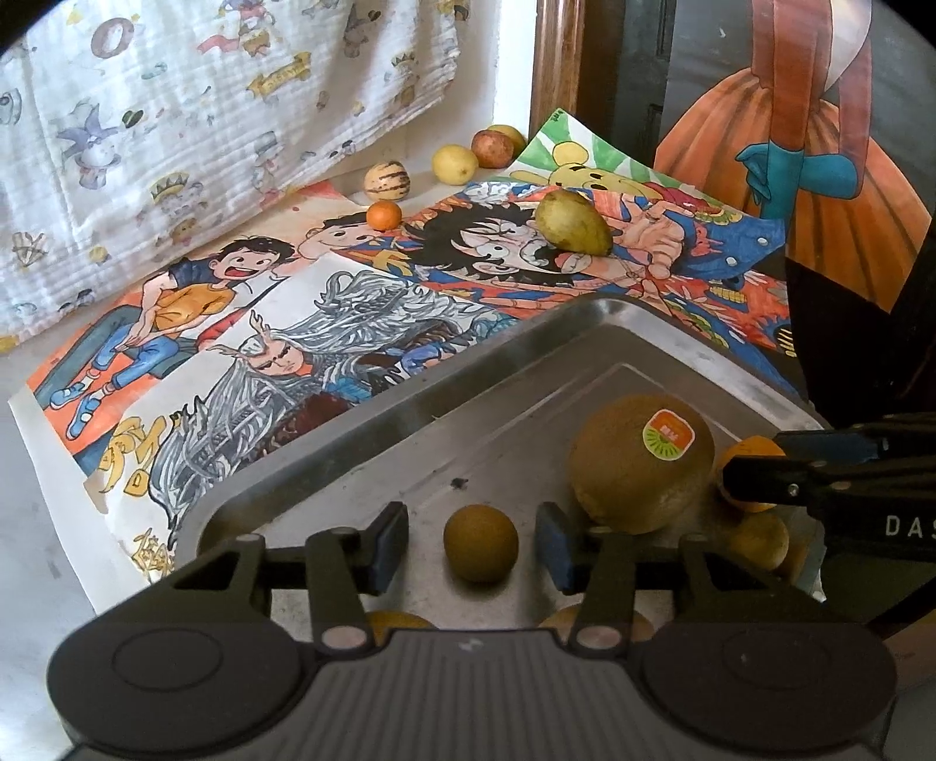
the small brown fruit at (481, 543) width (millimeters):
28
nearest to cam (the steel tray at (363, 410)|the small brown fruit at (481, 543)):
small brown fruit
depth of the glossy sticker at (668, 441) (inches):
5.8
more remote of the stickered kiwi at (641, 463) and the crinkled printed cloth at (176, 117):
crinkled printed cloth
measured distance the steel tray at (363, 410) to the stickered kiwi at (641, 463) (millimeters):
123
